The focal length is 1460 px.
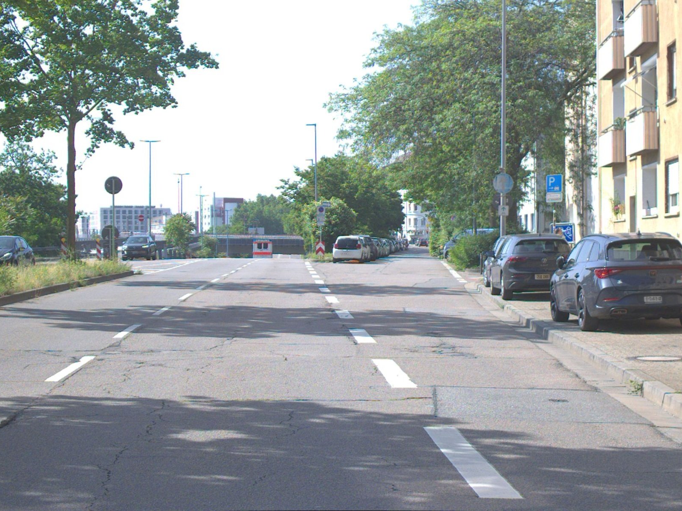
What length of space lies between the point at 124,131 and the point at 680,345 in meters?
28.6

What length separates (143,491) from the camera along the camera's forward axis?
8550 mm

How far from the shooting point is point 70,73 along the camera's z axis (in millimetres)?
44873

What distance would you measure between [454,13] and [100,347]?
1903 inches

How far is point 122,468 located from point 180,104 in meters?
37.6

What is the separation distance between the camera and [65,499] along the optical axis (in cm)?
820

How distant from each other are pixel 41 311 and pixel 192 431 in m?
15.3

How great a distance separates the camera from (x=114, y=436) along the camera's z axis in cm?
1076

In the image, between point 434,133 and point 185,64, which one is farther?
point 434,133

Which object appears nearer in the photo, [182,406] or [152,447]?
[152,447]

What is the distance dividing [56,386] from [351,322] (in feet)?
37.1

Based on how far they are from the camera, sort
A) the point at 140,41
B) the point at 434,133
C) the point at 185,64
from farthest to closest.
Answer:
the point at 434,133 > the point at 185,64 > the point at 140,41

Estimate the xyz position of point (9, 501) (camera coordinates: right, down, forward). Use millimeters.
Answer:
(-1843, 1358, 8107)

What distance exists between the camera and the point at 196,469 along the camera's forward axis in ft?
30.6

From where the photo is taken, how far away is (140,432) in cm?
1099

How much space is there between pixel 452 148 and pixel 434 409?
203ft

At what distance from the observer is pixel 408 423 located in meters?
11.7

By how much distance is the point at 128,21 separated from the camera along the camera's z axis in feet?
134

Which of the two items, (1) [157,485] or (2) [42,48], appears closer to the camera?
(1) [157,485]

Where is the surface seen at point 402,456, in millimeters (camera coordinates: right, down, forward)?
(423, 1372, 10044)

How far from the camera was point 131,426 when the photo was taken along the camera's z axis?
11311 mm

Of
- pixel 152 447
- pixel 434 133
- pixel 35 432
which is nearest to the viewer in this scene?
pixel 152 447

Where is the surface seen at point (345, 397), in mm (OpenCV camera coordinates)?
(42, 1314, 13593)
